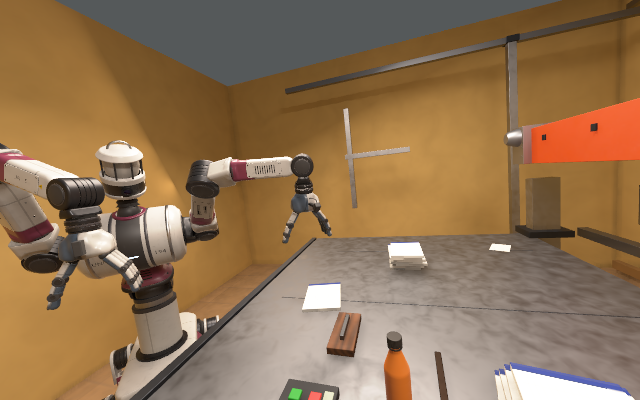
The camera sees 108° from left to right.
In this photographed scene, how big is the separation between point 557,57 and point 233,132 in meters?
3.79

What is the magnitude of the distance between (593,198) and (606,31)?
156.2cm

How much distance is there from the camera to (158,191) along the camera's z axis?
2280 mm

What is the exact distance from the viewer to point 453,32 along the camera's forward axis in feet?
8.30

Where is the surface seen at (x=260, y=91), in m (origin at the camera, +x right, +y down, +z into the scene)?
(-0.820, -1.496, 3.253)

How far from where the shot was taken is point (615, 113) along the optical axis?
0.85 meters

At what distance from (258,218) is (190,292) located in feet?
4.29

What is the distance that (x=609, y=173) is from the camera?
2312 mm

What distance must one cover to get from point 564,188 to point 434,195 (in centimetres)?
121.9

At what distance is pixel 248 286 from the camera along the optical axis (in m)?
2.87

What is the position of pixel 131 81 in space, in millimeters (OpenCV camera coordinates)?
(-1686, -1060, 2111)

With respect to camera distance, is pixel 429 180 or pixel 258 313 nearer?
pixel 258 313

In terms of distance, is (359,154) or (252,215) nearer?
(359,154)

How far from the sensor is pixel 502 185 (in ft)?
8.47

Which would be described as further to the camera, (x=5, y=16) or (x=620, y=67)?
(x=620, y=67)

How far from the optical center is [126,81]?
207.0cm

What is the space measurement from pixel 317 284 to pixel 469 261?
796 millimetres

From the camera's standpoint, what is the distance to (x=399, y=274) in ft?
3.79

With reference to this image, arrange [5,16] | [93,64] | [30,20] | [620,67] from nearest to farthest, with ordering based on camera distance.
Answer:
[5,16]
[30,20]
[93,64]
[620,67]

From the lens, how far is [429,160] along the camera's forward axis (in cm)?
275.7

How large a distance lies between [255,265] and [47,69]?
2854mm

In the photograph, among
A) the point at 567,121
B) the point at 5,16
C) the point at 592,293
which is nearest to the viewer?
the point at 592,293

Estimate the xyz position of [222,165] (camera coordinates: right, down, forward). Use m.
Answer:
(-0.295, -0.104, 0.713)
